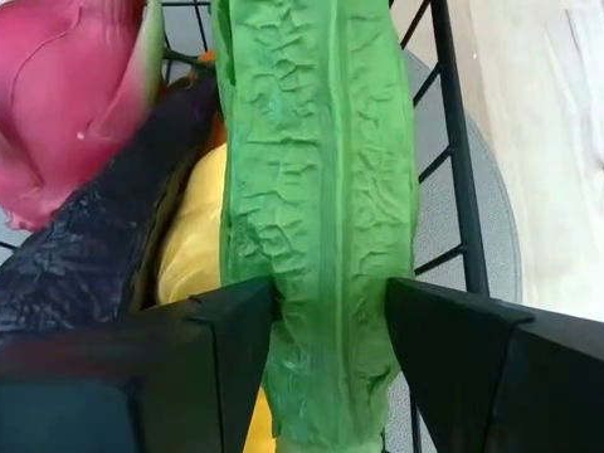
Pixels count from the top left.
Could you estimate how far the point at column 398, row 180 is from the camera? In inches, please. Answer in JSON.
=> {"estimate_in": 4.5}
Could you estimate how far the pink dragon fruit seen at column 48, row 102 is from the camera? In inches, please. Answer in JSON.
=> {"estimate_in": 6.4}
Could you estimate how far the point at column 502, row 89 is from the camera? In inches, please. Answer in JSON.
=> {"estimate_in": 10.7}
